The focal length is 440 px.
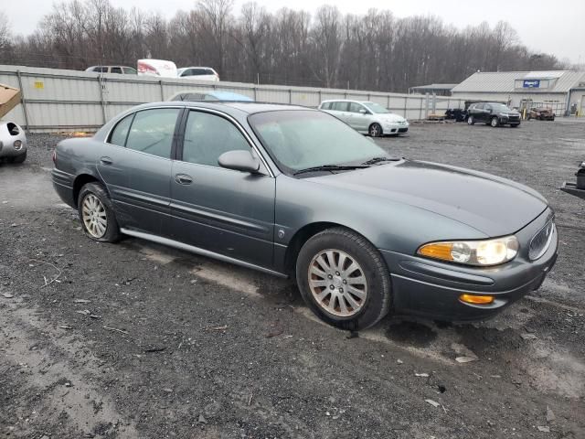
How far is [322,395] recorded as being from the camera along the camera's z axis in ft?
7.99

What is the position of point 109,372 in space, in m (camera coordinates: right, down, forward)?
(-1.08, 0.91, 2.60)

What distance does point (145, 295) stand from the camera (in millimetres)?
3602

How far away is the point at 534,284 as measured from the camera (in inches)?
113

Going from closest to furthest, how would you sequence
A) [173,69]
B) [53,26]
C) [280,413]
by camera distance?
[280,413]
[173,69]
[53,26]

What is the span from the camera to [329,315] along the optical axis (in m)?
3.12

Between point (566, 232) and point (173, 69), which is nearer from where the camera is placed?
point (566, 232)

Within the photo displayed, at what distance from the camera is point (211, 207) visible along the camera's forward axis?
141 inches

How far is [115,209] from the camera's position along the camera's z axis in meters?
4.44

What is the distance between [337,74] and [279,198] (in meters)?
81.4

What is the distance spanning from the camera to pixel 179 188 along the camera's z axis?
379cm

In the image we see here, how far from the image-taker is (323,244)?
3029 mm

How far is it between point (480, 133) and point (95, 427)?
25.4 metres

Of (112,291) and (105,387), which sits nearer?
(105,387)

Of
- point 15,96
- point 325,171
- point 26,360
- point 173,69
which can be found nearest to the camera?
point 26,360

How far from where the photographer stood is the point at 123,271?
408 cm

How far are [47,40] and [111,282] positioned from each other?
2280 inches

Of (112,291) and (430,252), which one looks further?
(112,291)

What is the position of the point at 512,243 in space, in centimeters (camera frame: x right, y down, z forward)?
(136, 15, 272)

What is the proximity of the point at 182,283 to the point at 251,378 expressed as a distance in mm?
1518

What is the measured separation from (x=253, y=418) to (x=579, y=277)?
11.4ft

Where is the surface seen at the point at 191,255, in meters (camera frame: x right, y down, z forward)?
(-1.03, 0.37, 4.47)

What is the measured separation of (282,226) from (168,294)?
1.18 meters
